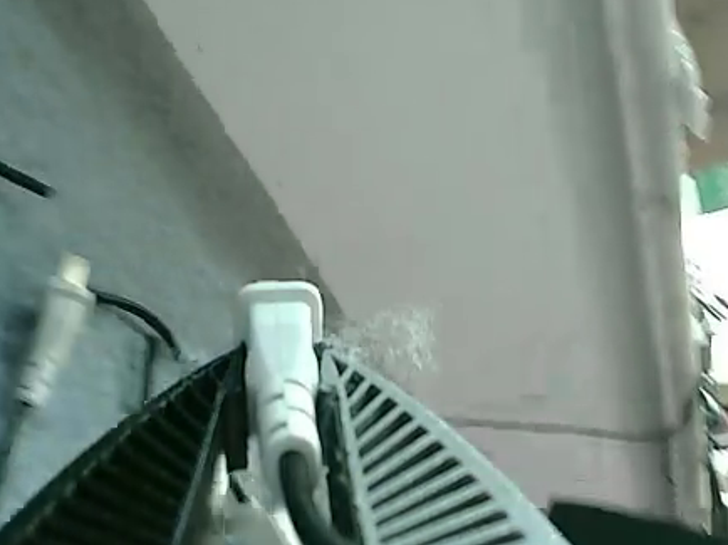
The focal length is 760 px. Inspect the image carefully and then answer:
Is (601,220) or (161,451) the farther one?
(601,220)

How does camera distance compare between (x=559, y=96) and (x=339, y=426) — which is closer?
(x=339, y=426)

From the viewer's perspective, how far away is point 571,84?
475 millimetres

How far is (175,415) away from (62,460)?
0.501 feet

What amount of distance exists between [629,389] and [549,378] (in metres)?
0.07

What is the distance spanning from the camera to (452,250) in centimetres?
56.3

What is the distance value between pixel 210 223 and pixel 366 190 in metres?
0.13

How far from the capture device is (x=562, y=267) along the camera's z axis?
57.9cm

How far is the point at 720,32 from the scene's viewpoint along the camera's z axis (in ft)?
2.86

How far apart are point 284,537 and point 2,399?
5.83 inches

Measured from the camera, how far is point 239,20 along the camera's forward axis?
43.6 centimetres

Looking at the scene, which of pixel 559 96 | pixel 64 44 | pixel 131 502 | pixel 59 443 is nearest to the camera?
pixel 131 502

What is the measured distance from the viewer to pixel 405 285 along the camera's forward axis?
0.59m

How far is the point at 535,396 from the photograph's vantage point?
682 millimetres

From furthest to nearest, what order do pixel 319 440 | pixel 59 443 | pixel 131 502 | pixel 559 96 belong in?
pixel 559 96 → pixel 59 443 → pixel 319 440 → pixel 131 502

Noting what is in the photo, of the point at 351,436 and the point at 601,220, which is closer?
the point at 351,436

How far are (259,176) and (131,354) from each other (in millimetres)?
232

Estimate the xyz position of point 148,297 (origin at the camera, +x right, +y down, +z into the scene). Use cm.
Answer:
(-9.5, 1.1, 33.0)

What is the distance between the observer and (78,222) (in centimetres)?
29.2

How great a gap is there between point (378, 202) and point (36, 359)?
0.33 m

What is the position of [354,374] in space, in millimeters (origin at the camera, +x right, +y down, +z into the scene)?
(-2, 17, 122)

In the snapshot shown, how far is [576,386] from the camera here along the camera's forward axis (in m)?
0.68

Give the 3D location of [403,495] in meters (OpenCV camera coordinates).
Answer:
(0.005, 0.028, 0.095)
